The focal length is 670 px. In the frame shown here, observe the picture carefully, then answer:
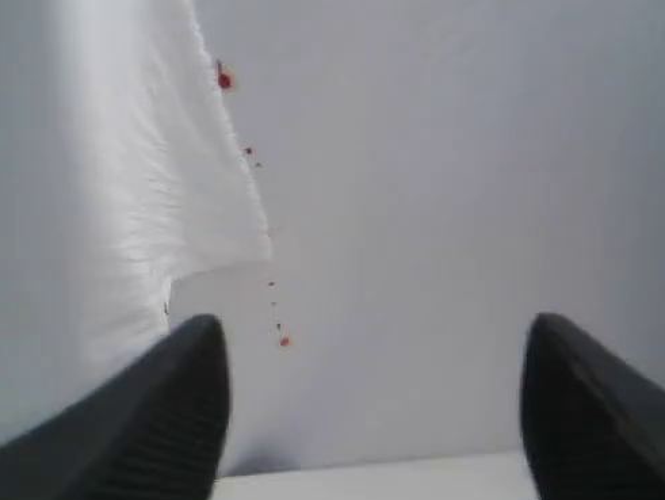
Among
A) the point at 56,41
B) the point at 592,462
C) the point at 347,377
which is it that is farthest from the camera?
the point at 347,377

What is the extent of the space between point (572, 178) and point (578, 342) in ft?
1.53

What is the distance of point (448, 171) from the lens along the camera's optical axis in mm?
542

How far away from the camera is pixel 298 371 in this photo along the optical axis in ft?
2.06

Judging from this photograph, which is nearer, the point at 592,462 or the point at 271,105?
the point at 592,462

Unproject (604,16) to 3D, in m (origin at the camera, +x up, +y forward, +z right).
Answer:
(0.175, 0.485, 0.204)

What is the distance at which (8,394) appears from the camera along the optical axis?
59.6 centimetres

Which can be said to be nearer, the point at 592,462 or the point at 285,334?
the point at 592,462

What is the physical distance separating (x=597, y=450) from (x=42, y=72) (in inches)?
18.65

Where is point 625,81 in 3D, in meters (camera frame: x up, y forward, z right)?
(0.129, 0.501, 0.226)

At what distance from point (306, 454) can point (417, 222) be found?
0.852 feet

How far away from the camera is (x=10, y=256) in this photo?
53.7 centimetres

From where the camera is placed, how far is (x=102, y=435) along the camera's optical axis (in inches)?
3.10

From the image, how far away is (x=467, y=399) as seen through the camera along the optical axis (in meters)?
0.63

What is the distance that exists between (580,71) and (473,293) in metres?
0.21

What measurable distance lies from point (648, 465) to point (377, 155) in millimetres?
479

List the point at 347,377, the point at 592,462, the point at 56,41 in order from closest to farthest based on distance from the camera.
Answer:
the point at 592,462, the point at 56,41, the point at 347,377

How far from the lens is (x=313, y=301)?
23.56 inches

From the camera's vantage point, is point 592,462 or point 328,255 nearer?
point 592,462

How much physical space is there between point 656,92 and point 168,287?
407 millimetres

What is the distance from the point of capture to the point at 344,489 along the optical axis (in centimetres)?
63.4

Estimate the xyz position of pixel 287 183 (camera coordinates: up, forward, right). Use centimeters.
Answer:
(5.5, 55.5, -3.7)

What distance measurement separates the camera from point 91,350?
494 mm
